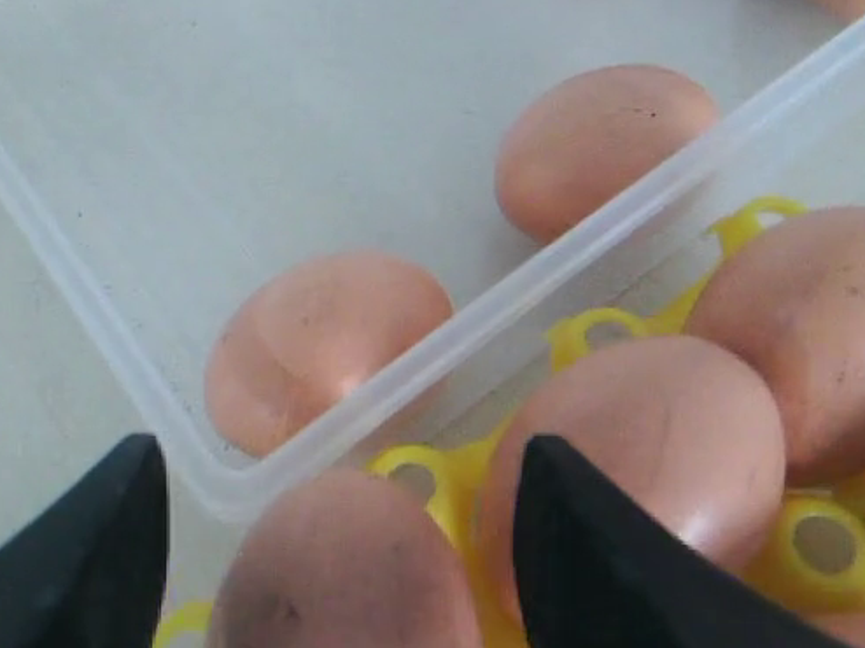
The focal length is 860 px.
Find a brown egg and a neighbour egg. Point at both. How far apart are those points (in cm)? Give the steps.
Brown egg: at (345, 612), depth: about 12.1 cm
Neighbour egg: at (335, 317), depth: about 18.0 cm
Offset across the image: about 3.8 cm
Depth offset = 18.0 - 12.1 = 5.9 cm
Total distance = sqrt(offset across the image^2 + depth offset^2) = sqrt(3.8^2 + 5.9^2) = 7.0 cm
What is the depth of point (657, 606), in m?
0.08
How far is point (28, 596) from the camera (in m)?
0.08
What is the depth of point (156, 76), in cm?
28.3
